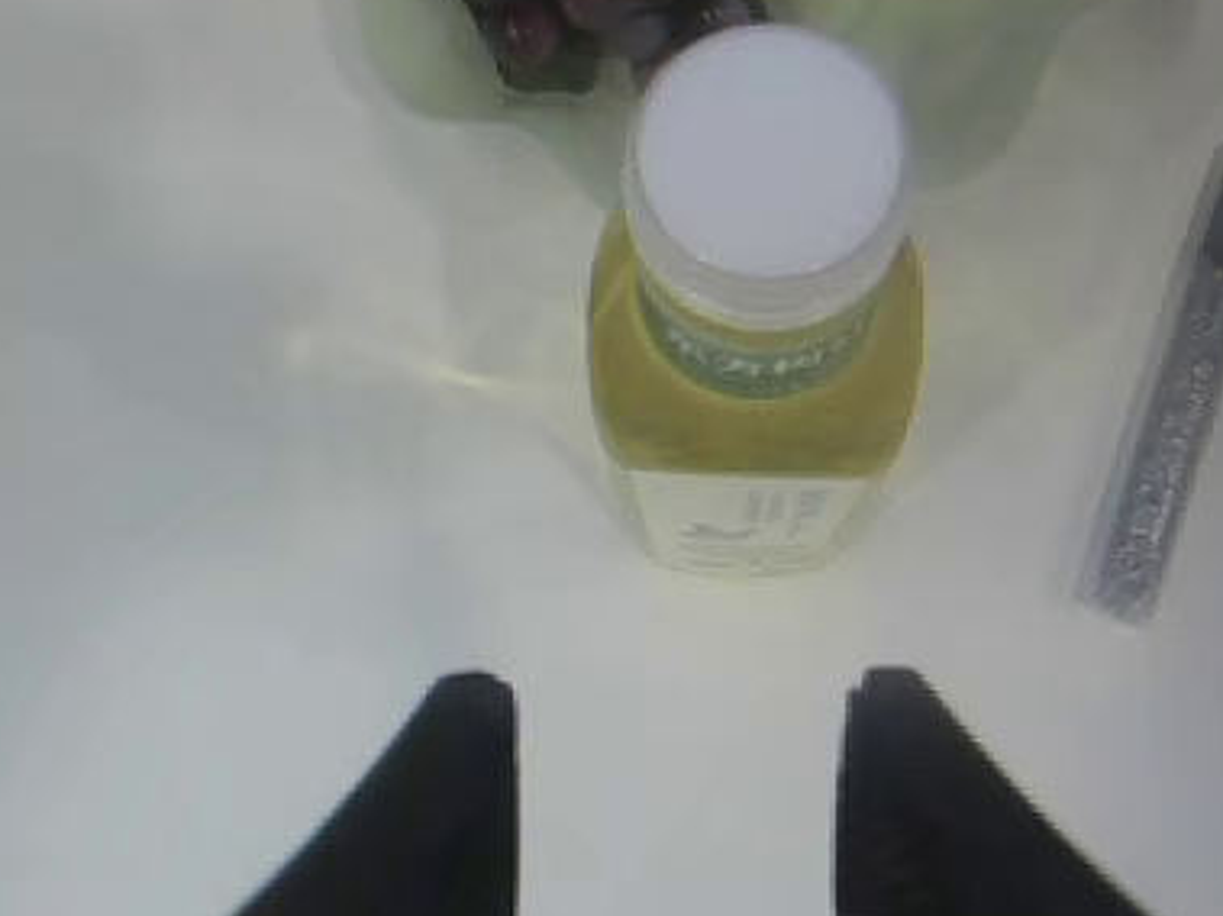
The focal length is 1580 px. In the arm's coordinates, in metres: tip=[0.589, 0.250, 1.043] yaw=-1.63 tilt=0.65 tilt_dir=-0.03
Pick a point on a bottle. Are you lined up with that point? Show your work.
Bottle: pixel (756, 295)
Where the gripper would land if lowered vertically: (679, 806)
Gap right in the picture ≈ 0.010 m
Gap up in the picture ≈ 0.067 m
Picture right, in the arm's axes = (cos(yaw), sin(yaw)) = (cos(-1.63), sin(-1.63)) = (-0.059, -0.998)
Picture up, in the arm's axes = (-sin(yaw), cos(yaw)) = (0.998, -0.059)
Move = gap right × picture right + gap up × picture up = 0.010 × (-0.059, -0.998) + 0.067 × (0.998, -0.059) = (0.066, -0.014) m
New position = tip + move = (0.589, 0.250) + (0.066, -0.014) = (0.655, 0.236) m
Distance to move = √(0.066² + (-0.014)²) = 0.067 m
Lined up (within 0.02 m)? 0.067 ≥ 0.02, so no
